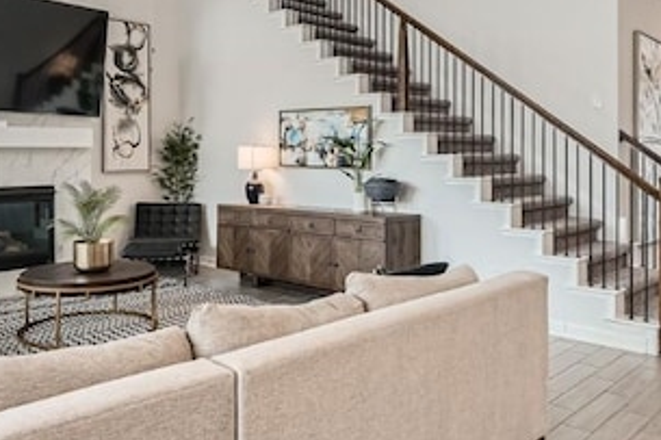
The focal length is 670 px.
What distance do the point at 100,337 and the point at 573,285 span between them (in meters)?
3.24

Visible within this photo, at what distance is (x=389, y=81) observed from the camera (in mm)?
6702

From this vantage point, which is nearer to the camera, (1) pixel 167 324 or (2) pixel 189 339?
(2) pixel 189 339

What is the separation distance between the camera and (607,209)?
5.74 meters

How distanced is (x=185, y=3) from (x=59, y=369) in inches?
264

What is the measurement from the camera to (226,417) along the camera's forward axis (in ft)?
5.67

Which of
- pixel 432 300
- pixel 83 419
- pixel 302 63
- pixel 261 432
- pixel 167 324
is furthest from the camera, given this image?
pixel 302 63

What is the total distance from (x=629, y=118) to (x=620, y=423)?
3268 millimetres

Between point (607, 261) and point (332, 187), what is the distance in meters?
2.45

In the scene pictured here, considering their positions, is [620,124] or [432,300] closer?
[432,300]

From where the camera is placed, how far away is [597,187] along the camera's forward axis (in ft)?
19.1

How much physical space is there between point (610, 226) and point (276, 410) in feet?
15.2

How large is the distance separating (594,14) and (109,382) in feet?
17.2

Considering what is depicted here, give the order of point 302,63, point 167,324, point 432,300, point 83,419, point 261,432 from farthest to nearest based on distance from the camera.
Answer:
point 302,63
point 167,324
point 432,300
point 261,432
point 83,419

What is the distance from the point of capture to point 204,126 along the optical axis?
7.54 meters

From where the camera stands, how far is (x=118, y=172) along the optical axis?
23.7 feet

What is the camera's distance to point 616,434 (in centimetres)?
317

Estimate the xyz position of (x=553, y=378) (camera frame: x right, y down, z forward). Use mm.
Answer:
(1251, 872, 3923)

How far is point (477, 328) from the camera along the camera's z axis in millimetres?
2522

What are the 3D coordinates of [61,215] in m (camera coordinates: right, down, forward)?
(-2.47, -0.05, 6.15)

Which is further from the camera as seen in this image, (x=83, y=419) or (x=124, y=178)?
(x=124, y=178)

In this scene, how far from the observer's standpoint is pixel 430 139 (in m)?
5.55

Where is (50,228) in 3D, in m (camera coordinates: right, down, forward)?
(-2.55, 0.06, 6.11)
